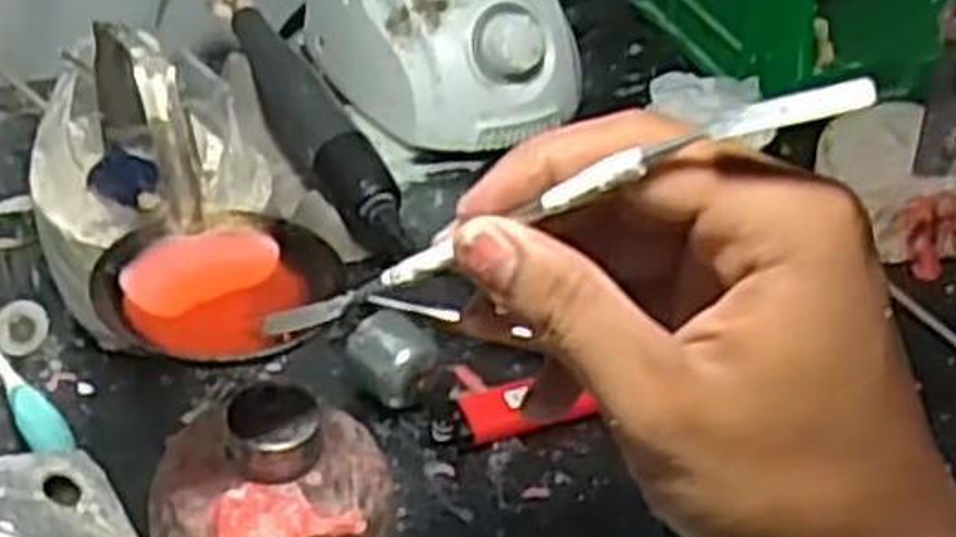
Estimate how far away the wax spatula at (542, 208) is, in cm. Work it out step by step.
Opposite edges: (267, 320), (870, 76)
Actual size: about 16.2 cm
Apparent size = sqrt((870 - 267)^2 + (320 - 76)^2) = 650 px
Focal length: about 1220 px
Distance from the camera = focal length * actual size / apparent size = 1220 * 16.2 / 650 = 30.4 cm
